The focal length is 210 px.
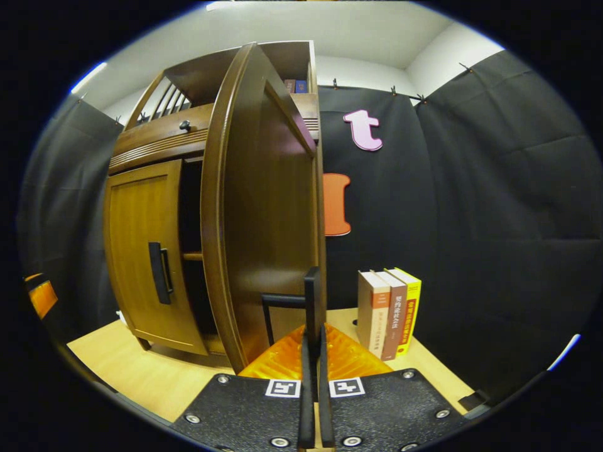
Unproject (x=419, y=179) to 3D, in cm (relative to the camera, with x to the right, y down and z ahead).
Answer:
(61.9, -28.1, 90.1)

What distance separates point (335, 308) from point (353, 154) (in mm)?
876

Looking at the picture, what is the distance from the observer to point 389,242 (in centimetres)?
90.4

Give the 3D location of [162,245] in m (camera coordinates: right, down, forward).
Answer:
(-0.307, 0.045, 0.364)

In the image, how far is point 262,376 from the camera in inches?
2.72

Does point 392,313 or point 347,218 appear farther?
point 347,218

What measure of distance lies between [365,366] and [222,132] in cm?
17.5

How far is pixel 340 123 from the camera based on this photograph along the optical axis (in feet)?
3.039

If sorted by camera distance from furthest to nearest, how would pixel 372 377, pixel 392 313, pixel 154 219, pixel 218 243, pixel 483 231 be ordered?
1. pixel 483 231
2. pixel 392 313
3. pixel 154 219
4. pixel 218 243
5. pixel 372 377

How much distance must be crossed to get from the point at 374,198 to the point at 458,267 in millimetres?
577

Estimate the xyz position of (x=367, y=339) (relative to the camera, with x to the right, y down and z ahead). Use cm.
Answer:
(18.2, 36.2, 45.7)

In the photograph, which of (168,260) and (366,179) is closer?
(168,260)

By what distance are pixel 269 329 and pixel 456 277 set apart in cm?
97.9

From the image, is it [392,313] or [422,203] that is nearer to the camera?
[392,313]

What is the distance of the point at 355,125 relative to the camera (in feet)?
3.034

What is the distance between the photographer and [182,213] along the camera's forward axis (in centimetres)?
38.8

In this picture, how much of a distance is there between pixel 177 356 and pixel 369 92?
176.0cm

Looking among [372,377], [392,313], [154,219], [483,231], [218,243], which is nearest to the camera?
[372,377]

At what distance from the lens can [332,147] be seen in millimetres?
920

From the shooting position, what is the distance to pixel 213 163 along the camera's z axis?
0.112 metres

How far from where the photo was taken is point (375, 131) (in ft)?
3.063

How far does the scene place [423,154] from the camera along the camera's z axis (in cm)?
90.5

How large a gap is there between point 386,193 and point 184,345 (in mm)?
1055
